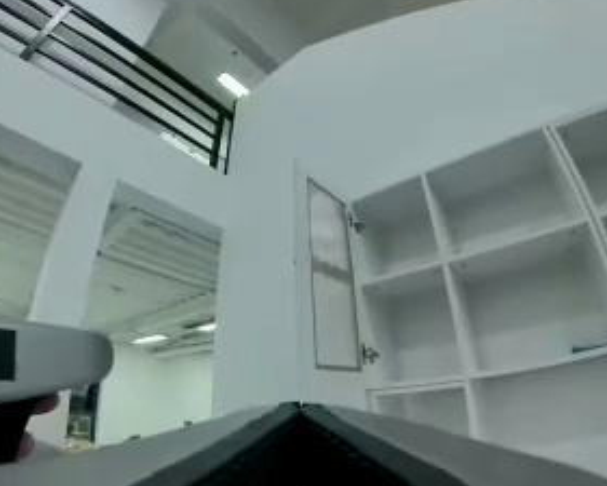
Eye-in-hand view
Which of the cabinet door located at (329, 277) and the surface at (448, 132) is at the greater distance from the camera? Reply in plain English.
Ranking the cabinet door located at (329, 277) and the surface at (448, 132) by depth, the farther comes out as the surface at (448, 132).
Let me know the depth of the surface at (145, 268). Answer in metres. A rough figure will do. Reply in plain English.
The surface at (145, 268) lies at roughly 3.3 meters from the camera.
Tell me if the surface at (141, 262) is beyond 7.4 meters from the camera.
nope
